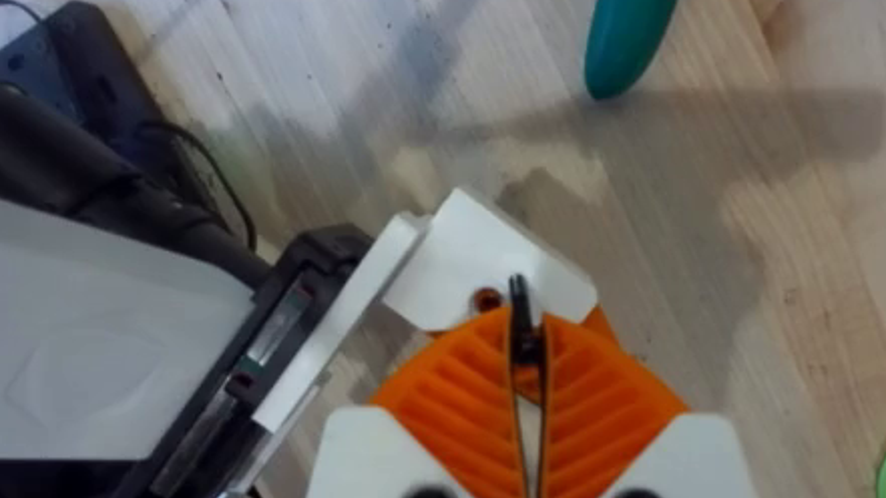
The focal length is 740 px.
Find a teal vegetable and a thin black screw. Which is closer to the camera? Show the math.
Teal vegetable: at (631, 33), depth ≈ 32.6 cm
Thin black screw: at (521, 318), depth ≈ 18.7 cm
Comparison: 18.7 < 32.6
Closer to the camera: thin black screw
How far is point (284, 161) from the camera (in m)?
0.386
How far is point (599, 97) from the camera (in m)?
0.349
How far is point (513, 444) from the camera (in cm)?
15.9
